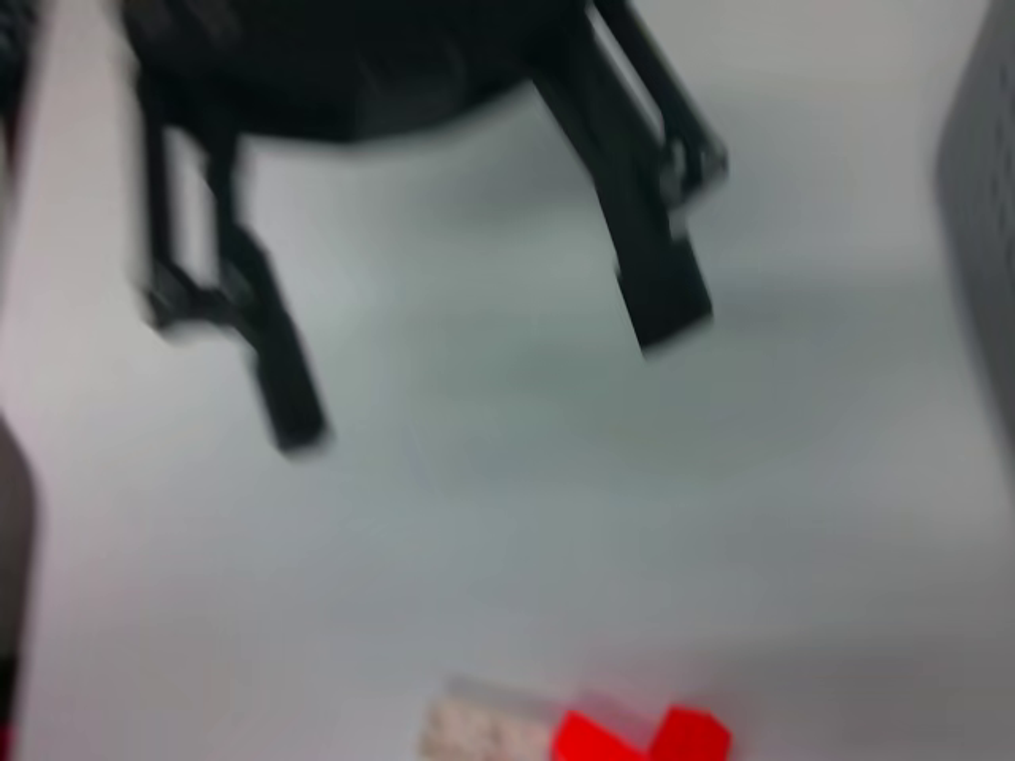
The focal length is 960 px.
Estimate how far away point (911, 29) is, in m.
0.33
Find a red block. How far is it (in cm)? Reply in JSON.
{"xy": [692, 736], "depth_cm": 22.0}
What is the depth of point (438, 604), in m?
0.25
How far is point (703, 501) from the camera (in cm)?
25.6
